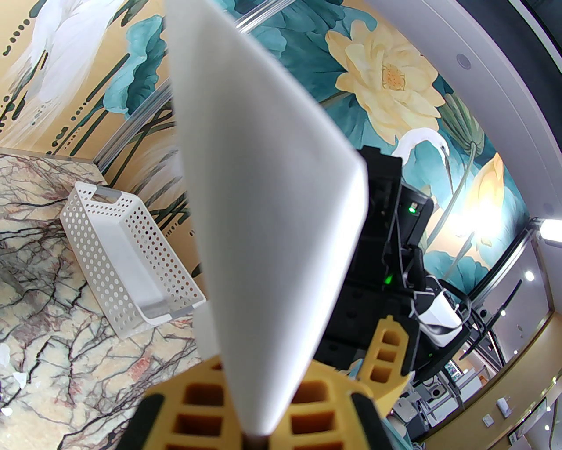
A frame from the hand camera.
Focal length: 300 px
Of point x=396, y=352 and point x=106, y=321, point x=106, y=321 is lower.
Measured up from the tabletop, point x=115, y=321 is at 20 mm.
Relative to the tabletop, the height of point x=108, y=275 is 63 mm.
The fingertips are 312 mm off the tabletop.
